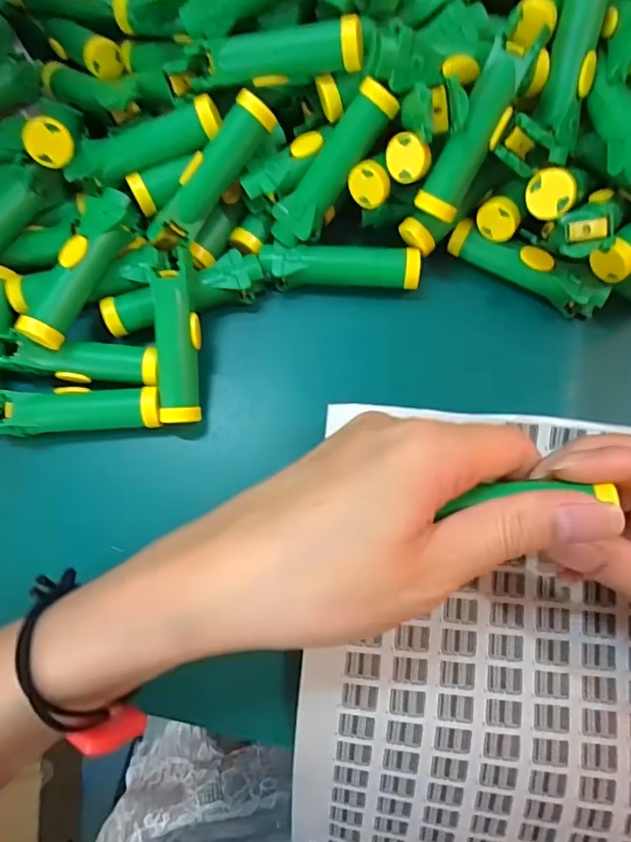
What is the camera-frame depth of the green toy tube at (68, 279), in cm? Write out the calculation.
Edge pixels: (124, 195), (35, 345)
True size parallel to the image plane ~ 8.4 cm
Apparent size = sqrt((124 - 35)**2 + (345 - 195)**2) = 174 px
Focal length ~ 540 px
Depth = focal length * true size / apparent size = 540 * 8.4 / 174 = 26.1 cm
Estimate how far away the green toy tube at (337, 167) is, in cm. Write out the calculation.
Edge pixels: (389, 91), (282, 243)
True size parallel to the image plane ~ 8.9 cm
Apparent size = sqrt((389 - 282)**2 + (243 - 91)**2) = 186 px
Depth = focal length * true size / apparent size = 540 * 8.9 / 186 = 25.8 cm
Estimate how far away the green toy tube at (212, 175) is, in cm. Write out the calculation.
Edge pixels: (256, 96), (157, 243)
True size parallel to the image plane ~ 8.5 cm
Apparent size = sqrt((256 - 157)**2 + (243 - 96)**2) = 177 px
Depth = focal length * true size / apparent size = 540 * 8.5 / 177 = 25.9 cm
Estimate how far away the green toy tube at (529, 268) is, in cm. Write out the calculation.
Edge pixels: (455, 227), (603, 305)
True size parallel to the image plane ~ 8.5 cm
Apparent size = sqrt((603 - 455)**2 + (305 - 227)**2) = 167 px
Depth = focal length * true size / apparent size = 540 * 8.5 / 167 = 27.5 cm
